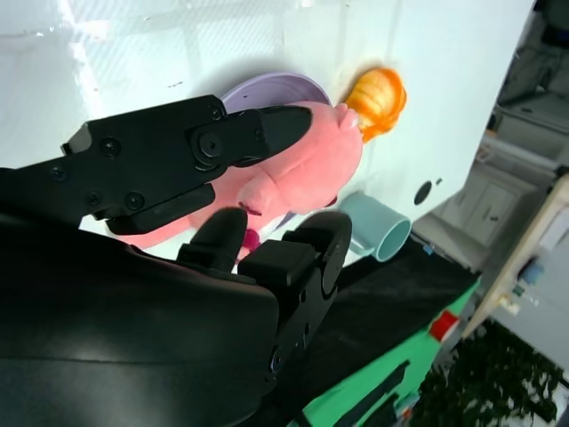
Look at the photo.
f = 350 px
Estimate how far from the lens the surface at (368, 204) is. Give it in centimeters.
Approximately 54.3 cm.
Depth check: which is nearer the camera, the surface at (238, 14) or the surface at (351, 91)?
That's the surface at (238, 14).
Locate the doll with one point.
(311, 170)
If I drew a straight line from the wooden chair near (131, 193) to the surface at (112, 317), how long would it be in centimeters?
I can't spot any wooden chair.
How far into the scene is the plate, counting from the camera in centimeters?
About 33.6 cm.
